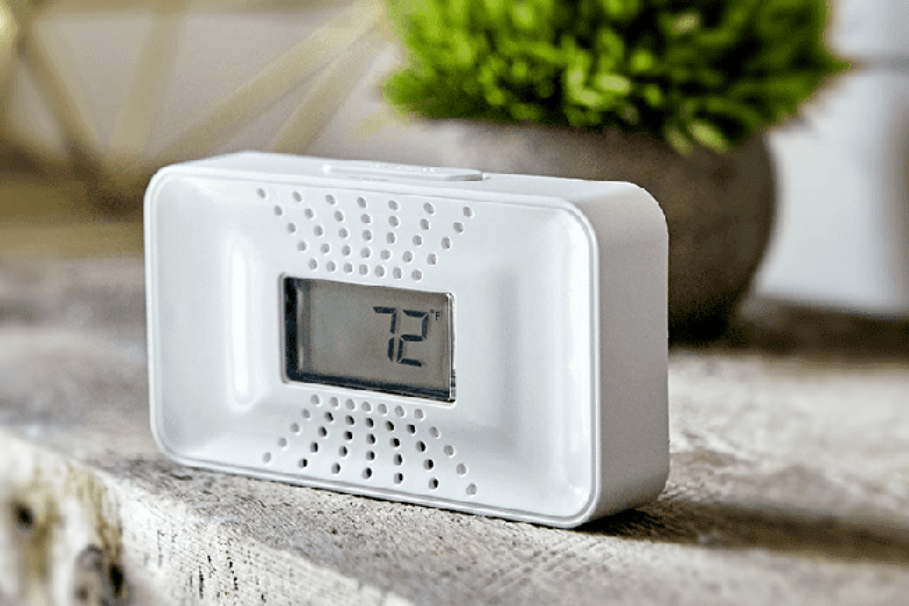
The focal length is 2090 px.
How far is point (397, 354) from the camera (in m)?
0.510
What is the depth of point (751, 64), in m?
0.640
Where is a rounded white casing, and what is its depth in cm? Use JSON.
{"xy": [508, 332], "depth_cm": 48.9}
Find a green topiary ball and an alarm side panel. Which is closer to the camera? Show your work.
Green topiary ball: pixel (610, 11), depth ≈ 61.9 cm
Alarm side panel: pixel (632, 346), depth ≈ 48.0 cm
Comparison: 48.0 < 61.9
Closer: alarm side panel
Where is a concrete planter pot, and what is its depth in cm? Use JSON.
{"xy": [675, 181], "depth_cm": 64.6}
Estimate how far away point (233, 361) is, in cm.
53.1
